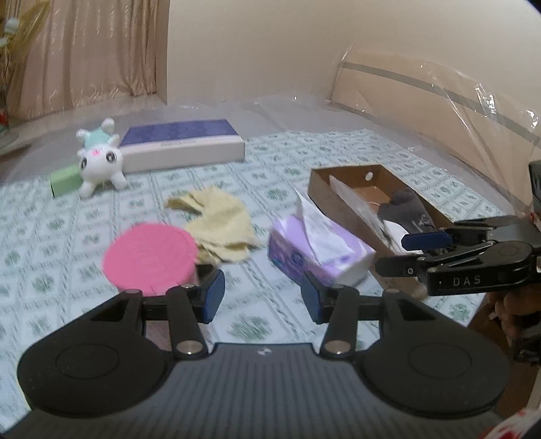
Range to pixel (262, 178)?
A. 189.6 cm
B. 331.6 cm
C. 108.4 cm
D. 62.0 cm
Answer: D.
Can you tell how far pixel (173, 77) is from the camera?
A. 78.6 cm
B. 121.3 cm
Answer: B.
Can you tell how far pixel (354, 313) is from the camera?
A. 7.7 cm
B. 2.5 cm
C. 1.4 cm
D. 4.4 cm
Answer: A.
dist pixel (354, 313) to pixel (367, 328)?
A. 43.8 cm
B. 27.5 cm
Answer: B.
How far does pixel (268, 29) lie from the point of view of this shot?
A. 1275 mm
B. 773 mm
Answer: A.
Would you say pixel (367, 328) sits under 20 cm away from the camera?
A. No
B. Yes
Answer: A.
